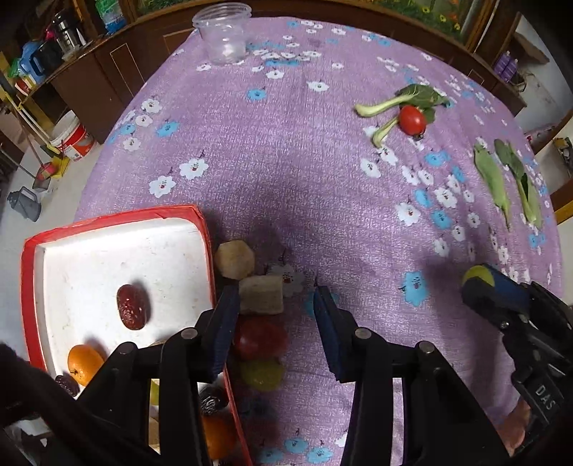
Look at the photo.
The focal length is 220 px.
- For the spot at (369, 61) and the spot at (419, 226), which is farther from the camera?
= spot at (369, 61)
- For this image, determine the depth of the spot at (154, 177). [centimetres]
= 17.9
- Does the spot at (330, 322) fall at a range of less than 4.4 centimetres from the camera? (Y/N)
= N.
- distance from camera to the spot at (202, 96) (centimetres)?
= 21.3
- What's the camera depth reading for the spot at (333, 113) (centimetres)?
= 20.4
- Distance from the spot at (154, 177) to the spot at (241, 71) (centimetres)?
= 18.3
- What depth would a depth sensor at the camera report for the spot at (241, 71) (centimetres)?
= 23.0
